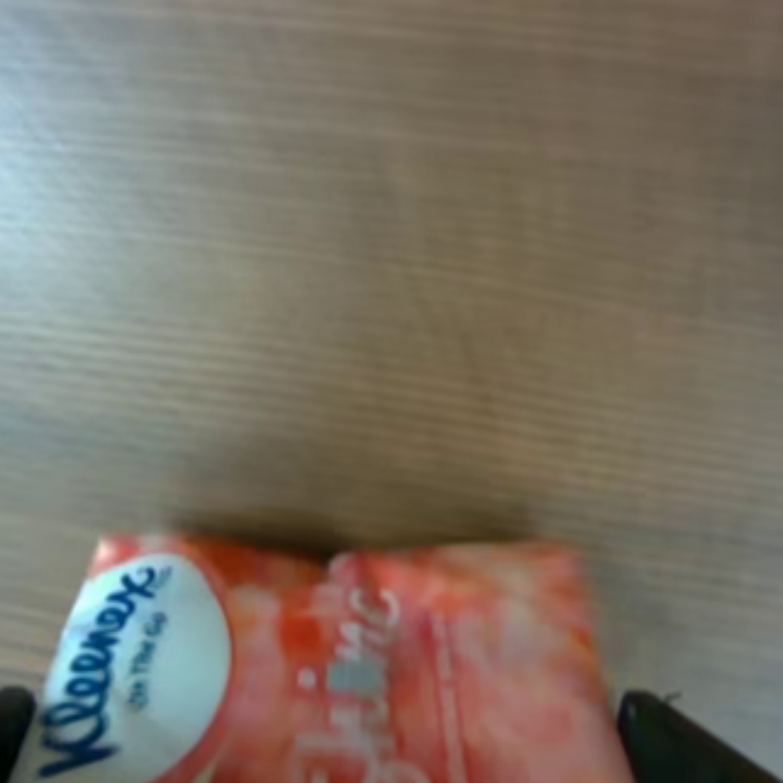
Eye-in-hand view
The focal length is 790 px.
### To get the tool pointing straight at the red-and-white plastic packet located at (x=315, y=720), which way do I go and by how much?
left 0.001 meters and up 0.007 meters

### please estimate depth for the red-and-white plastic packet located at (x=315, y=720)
approx. 0.086 meters

